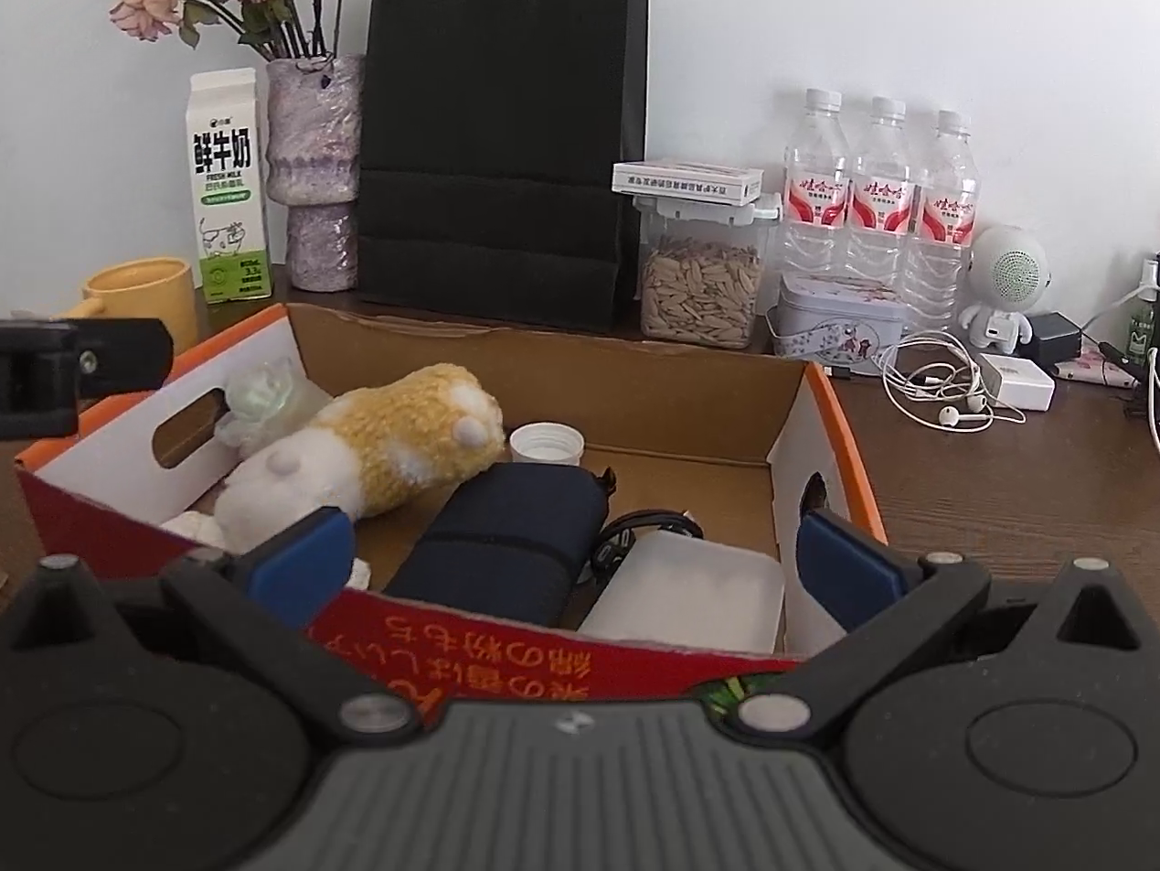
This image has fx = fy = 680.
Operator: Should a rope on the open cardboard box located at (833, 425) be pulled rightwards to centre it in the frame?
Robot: No.
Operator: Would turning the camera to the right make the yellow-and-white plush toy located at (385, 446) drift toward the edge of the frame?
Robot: Yes.
